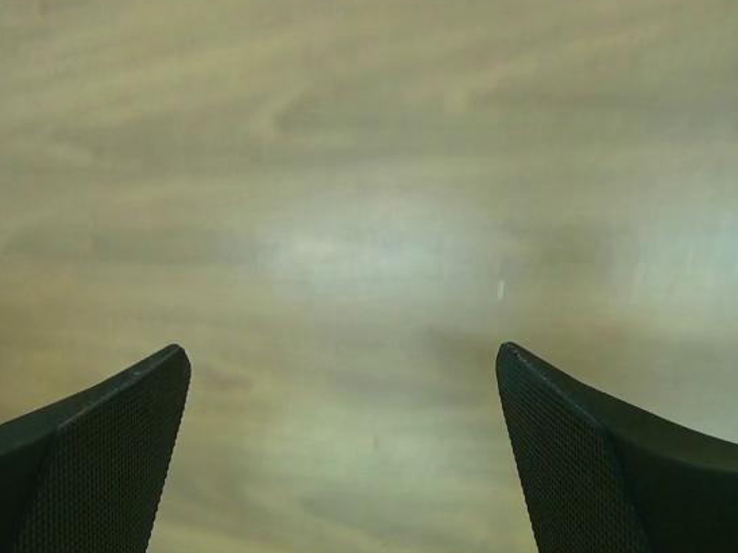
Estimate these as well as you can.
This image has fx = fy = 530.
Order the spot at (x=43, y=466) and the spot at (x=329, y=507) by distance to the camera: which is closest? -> The spot at (x=43, y=466).
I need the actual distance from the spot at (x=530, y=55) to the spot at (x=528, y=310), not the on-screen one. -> 11.8 centimetres.
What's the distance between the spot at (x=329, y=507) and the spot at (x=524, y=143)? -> 21.5 centimetres.
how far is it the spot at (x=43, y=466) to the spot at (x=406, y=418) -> 20.6 centimetres.
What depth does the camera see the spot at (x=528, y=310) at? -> 24.8 centimetres.
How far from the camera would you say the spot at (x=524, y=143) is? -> 24.9 centimetres.
